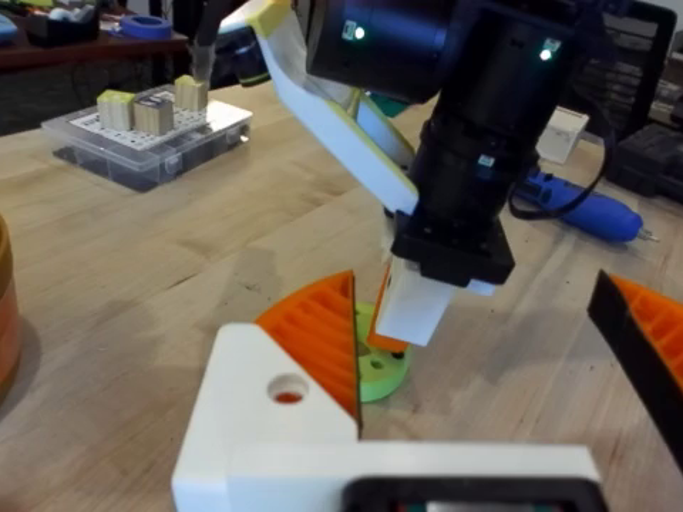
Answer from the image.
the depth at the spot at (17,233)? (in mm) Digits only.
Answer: 436
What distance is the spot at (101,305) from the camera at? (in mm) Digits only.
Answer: 385
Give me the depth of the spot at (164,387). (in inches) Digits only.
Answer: 13.1
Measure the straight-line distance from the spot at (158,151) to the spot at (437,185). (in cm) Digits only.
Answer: 35.8
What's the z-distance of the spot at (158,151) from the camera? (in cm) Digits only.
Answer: 52.5
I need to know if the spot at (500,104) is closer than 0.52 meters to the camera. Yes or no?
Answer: Yes.
